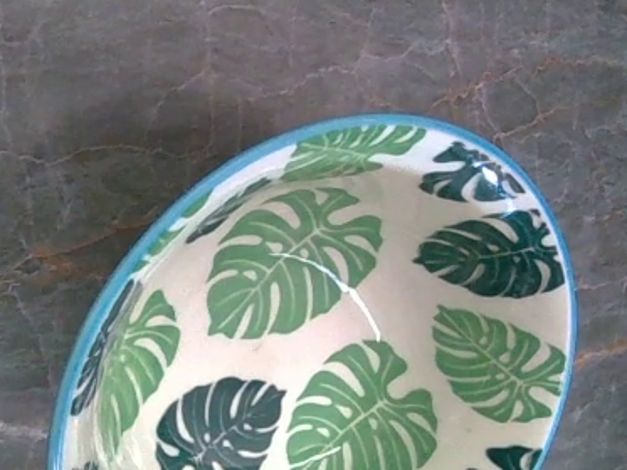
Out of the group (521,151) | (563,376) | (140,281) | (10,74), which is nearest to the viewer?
(140,281)

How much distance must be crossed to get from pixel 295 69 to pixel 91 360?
0.313 feet

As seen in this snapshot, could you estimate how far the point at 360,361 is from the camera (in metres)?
0.183

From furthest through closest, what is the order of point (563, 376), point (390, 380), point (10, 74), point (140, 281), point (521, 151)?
point (521, 151) > point (390, 380) > point (563, 376) > point (10, 74) > point (140, 281)

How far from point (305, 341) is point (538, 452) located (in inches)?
2.53

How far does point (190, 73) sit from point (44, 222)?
4.7 cm

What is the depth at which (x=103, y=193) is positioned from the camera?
0.148 m

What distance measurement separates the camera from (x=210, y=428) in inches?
6.48

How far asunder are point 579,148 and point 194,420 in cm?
15.5

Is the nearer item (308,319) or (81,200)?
(81,200)

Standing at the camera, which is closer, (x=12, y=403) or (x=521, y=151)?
(x=12, y=403)

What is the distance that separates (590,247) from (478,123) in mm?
76

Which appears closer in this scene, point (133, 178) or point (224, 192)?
point (224, 192)

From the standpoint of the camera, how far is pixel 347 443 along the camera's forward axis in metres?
0.181

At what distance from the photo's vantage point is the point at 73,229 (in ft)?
0.479

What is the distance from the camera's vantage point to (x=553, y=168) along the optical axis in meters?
0.226

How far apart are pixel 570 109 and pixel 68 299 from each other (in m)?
0.167

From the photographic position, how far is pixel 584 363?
26.1 cm

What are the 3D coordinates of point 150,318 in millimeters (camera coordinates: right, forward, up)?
(-37, 147, -19)

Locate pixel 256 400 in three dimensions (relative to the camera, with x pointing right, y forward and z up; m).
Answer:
(-0.015, 0.171, -0.044)

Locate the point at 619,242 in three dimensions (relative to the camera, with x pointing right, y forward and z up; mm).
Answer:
(112, 254, -3)

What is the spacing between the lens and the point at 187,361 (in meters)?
0.157

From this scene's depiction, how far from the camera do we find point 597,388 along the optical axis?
27.1cm
